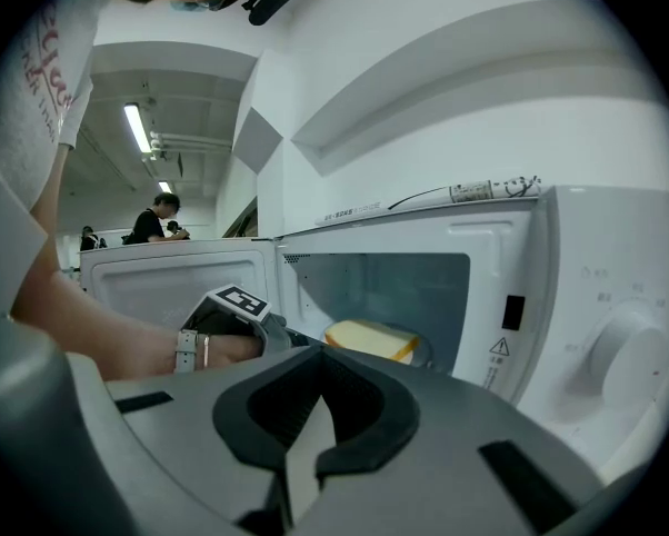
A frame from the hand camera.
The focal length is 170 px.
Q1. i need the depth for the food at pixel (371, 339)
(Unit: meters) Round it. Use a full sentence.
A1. Measured from the camera, the food at pixel (371, 339) is 0.25 m away.

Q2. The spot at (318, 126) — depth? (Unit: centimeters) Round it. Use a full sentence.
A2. The spot at (318, 126) is at a depth of 52 cm.

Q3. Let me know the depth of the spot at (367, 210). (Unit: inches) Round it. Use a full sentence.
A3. Relative to the camera, the spot at (367, 210) sits at a depth of 7 in.

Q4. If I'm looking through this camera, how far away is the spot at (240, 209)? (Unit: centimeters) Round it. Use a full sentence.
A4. The distance from the camera to the spot at (240, 209) is 151 cm.

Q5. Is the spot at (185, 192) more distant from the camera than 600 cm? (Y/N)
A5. N

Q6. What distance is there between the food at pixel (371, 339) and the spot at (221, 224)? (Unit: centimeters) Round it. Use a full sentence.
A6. The vector from the food at pixel (371, 339) to the spot at (221, 224) has a length of 378 cm.

